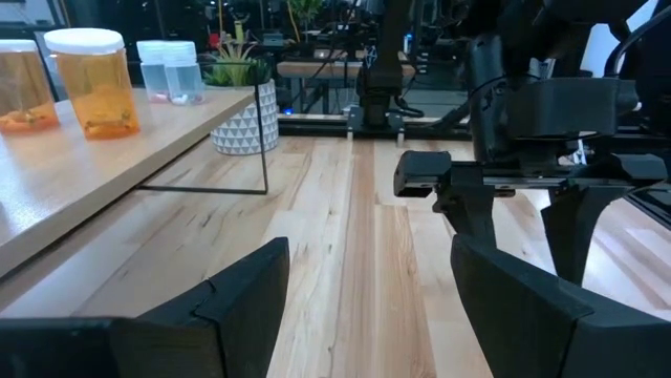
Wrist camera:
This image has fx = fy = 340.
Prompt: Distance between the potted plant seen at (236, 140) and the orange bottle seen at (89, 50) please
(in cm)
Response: 39.4

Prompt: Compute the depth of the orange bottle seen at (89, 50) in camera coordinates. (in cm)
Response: 22.9

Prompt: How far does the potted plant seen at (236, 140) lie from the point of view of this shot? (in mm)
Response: 623

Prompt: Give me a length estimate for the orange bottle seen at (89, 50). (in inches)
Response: 3.2

